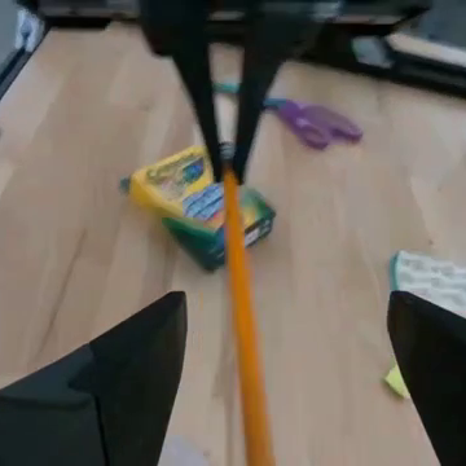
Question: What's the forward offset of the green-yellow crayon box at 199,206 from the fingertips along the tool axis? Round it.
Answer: 21 cm

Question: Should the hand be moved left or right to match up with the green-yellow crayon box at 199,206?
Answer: left

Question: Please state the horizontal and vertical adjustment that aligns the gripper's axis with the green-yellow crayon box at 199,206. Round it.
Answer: 5 cm left, 4 cm down

